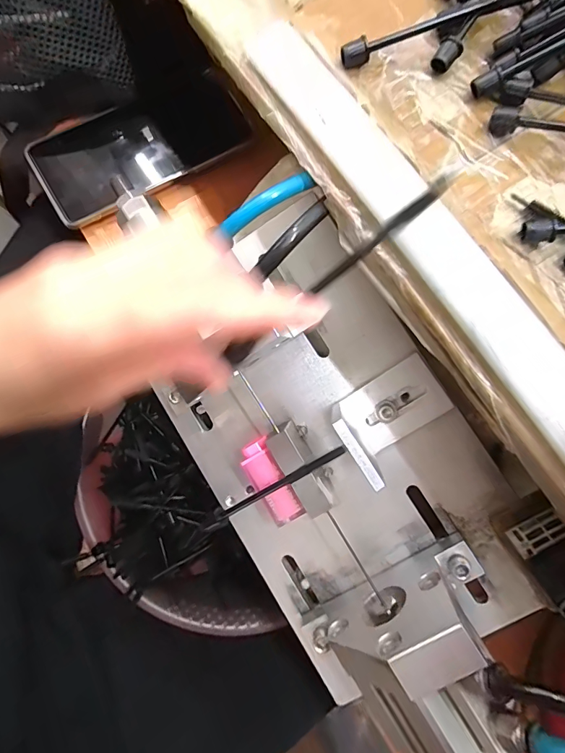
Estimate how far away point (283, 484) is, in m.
0.229
